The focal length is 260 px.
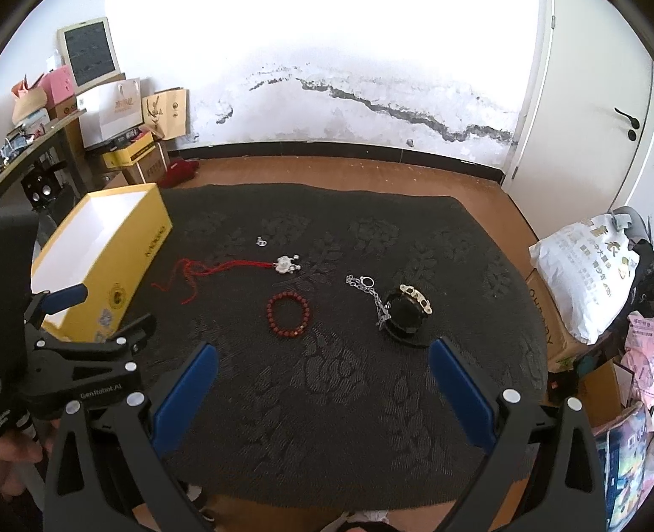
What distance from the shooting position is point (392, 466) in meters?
0.212

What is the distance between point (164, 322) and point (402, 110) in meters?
1.603

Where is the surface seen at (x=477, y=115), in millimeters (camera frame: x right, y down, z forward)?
(968, -972, 1258)

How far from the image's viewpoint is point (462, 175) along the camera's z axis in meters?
1.573

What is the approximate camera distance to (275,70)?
3.874ft

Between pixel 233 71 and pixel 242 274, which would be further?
pixel 233 71

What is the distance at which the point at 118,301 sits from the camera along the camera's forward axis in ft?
1.008

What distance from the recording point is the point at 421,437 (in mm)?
233

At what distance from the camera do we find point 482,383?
72mm

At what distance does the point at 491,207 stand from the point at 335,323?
1.483 m

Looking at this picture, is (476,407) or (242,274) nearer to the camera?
(476,407)

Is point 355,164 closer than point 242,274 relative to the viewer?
No

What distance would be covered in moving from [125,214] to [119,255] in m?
0.190

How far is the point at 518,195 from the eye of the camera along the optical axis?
4.388 feet

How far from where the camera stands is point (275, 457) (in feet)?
0.717

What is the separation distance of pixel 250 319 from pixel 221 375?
8.6 centimetres

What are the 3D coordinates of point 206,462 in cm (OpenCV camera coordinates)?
(-13.4, 21.8, 20.4)

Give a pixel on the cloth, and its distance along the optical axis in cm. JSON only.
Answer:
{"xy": [324, 438], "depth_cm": 23.7}
